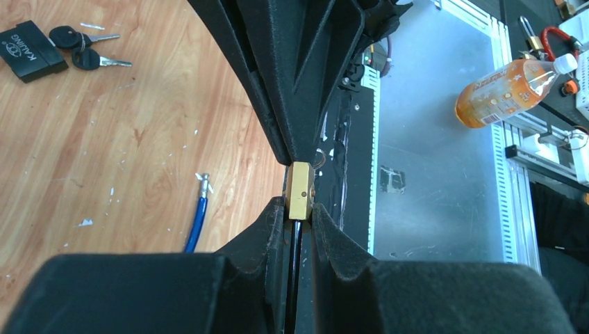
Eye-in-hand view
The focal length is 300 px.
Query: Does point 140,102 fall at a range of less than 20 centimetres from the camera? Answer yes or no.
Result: no
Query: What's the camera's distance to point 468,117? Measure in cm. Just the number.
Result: 64.3
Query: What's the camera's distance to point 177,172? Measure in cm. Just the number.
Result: 38.7
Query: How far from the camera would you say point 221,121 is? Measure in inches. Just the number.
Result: 16.9
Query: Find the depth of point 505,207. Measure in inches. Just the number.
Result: 26.0
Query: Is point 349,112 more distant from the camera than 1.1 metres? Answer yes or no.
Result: no
